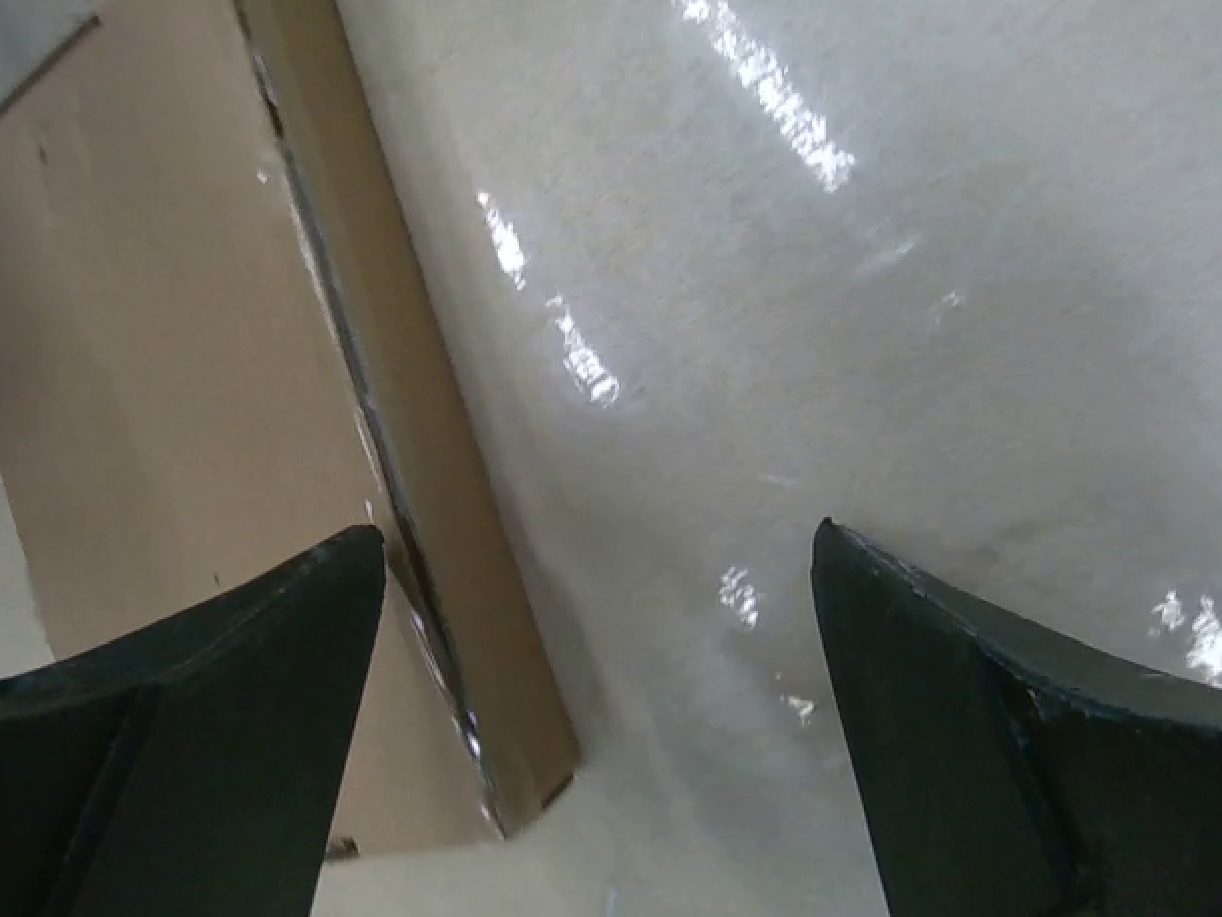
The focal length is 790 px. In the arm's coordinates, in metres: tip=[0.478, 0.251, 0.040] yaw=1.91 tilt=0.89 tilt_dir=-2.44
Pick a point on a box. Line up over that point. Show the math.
Box: at (206, 342)
Spot straight below the gripper: (638, 524)
Offset right in the picture ≈ -0.089 m
Offset up in the picture ≈ 0.039 m
Picture right, in the arm's axes = (cos(yaw), sin(yaw)) = (cos(1.91), sin(1.91)) = (-0.333, 0.943)
Picture up, in the arm's axes = (-sin(yaw), cos(yaw)) = (-0.943, -0.333)
Move = offset right × picture right + offset up × picture up = -0.089 × (-0.333, 0.943) + 0.039 × (-0.943, -0.333) = (-0.007, -0.097) m
Goal = tip + move = (0.478, 0.251) + (-0.007, -0.097) = (0.471, 0.154) m
Distance to move = √((-0.007)² + (-0.097)²) = 0.097 m
Lined up before the move (within 0.02 m)? 0.097 ≥ 0.02, so no
